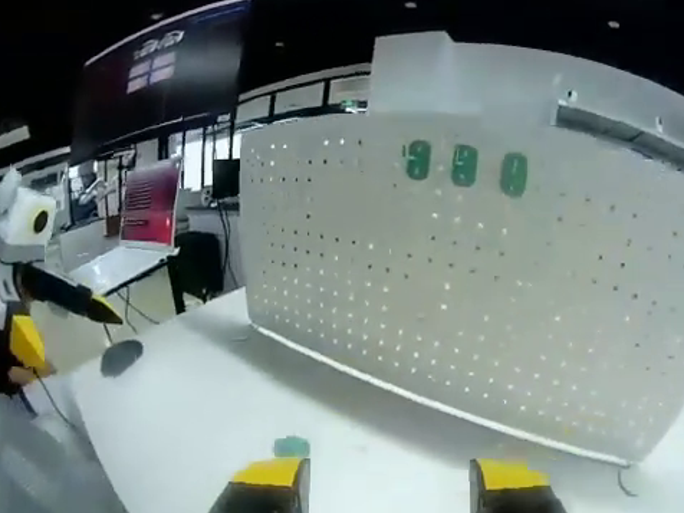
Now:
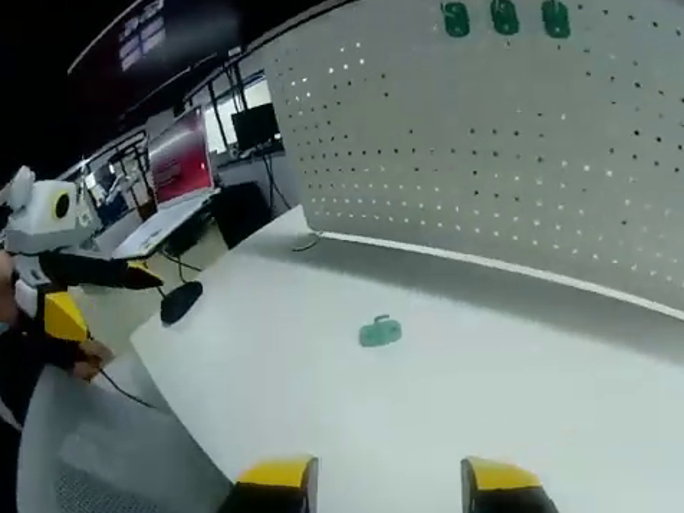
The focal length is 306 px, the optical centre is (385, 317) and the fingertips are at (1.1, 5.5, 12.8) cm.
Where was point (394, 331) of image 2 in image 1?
[303, 448]
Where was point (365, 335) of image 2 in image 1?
[278, 447]
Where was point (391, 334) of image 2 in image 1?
[299, 451]
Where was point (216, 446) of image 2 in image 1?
[135, 506]
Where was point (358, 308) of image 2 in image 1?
[274, 417]
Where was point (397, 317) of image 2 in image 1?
[308, 436]
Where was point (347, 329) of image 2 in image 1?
[261, 437]
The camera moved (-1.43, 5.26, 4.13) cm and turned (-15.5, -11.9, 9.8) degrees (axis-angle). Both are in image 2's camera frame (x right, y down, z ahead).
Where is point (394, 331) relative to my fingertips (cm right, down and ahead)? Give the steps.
Same point in image 1: (303, 448)
Lens distortion: too large to triangulate
Depth by eye ≈ 32.1 cm
Right of the camera = (x − centre x) × depth / focal length = (394 − 385) × 32.1 / 306 = 0.9 cm
Down from the camera = (y − centre y) × depth / focal length = (331 − 317) × 32.1 / 306 = 1.5 cm
From the fingertips = (right, down, depth) − fingertips = (0.9, 1.5, 32.1) − (1.1, 5.5, 12.8) = (-0.2, -4.0, 19.3) cm
Between the fingers? no
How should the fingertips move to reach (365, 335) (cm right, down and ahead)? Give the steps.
Same point in image 1: (278, 447)
Lens distortion: too large to triangulate
Depth by eye ≈ 32.3 cm
Right of the camera = (x − centre x) × depth / focal length = (365 − 385) × 32.3 / 306 = -2.1 cm
Down from the camera = (y − centre y) × depth / focal length = (335 − 317) × 32.3 / 306 = 1.9 cm
From the fingertips = (right, down, depth) − fingertips = (-2.1, 1.9, 32.3) − (1.1, 5.5, 12.8) = (-3.2, -3.6, 19.5) cm
Between the fingers? no
